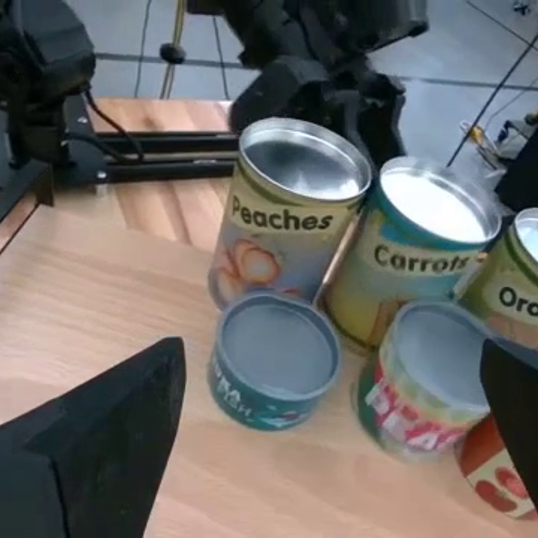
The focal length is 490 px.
From the image, the width of the short tin at (272, 359) is estimated at 6 cm.
